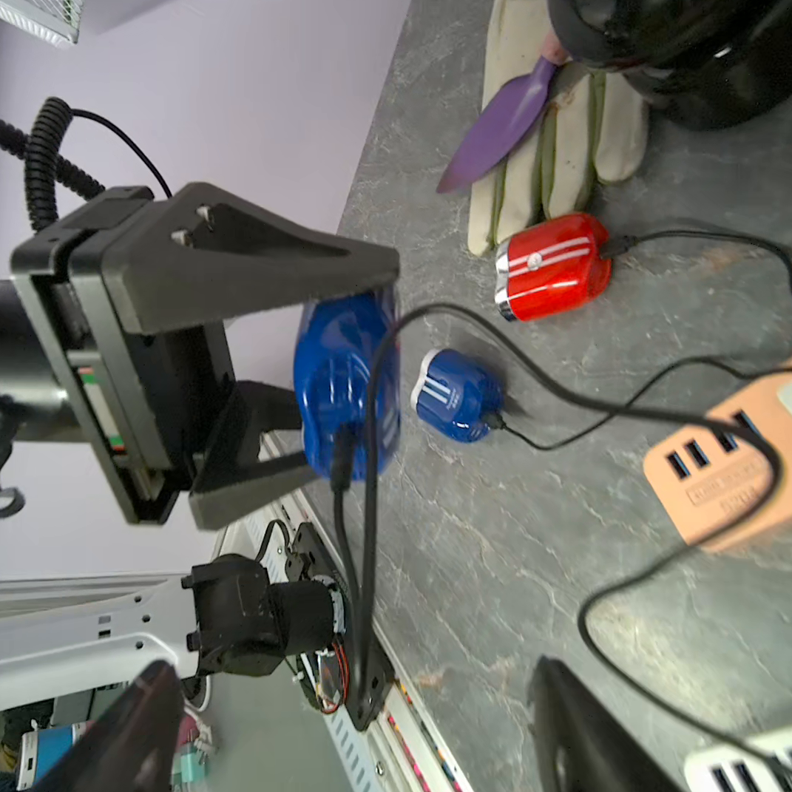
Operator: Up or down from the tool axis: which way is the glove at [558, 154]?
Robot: up
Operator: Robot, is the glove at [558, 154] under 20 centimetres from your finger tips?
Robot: Nope.
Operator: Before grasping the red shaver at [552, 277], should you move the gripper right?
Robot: Yep.
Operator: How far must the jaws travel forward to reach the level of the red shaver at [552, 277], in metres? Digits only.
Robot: 0.240
